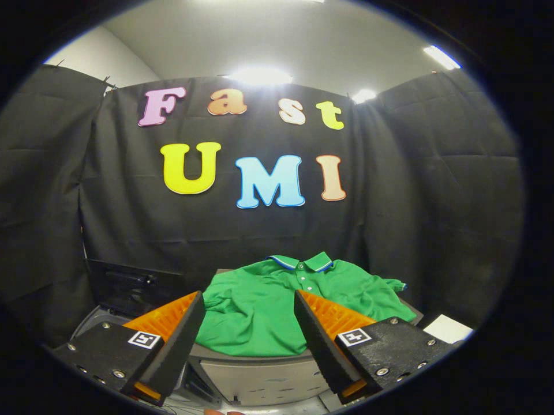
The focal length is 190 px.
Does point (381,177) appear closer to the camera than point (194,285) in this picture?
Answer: no
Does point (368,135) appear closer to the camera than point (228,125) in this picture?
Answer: no
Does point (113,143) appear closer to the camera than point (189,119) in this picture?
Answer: yes
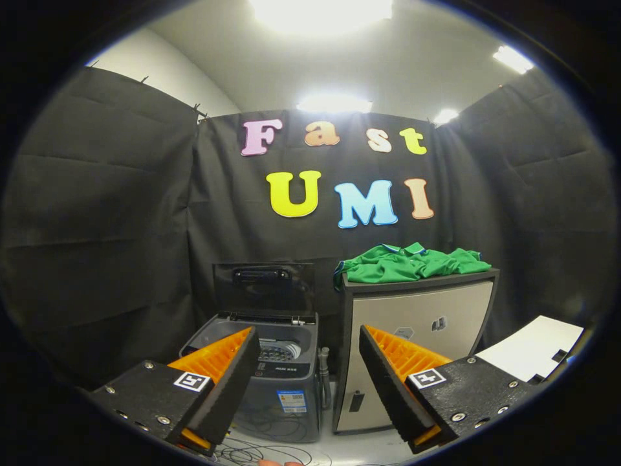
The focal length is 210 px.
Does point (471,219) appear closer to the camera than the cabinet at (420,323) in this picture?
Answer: no
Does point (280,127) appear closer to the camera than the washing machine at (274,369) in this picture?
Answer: no
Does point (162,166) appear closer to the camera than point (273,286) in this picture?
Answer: no
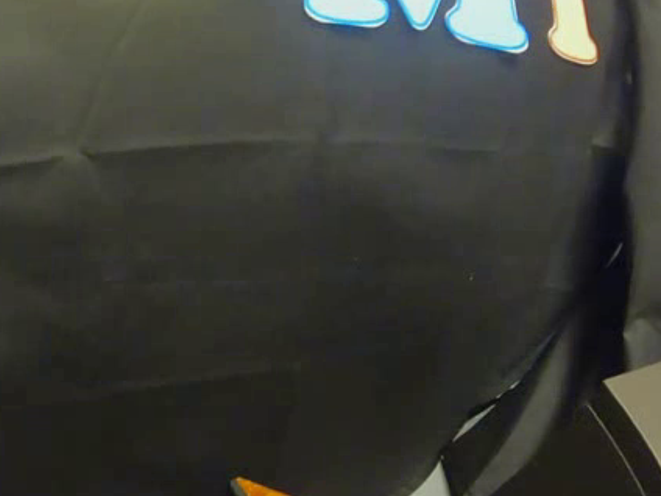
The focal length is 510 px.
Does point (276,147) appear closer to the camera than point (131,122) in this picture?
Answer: no
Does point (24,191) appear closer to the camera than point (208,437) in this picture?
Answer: yes
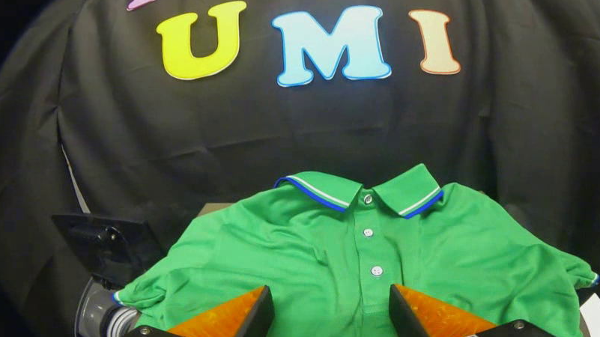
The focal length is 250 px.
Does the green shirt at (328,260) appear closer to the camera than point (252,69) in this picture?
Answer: yes
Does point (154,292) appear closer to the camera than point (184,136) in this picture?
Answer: yes
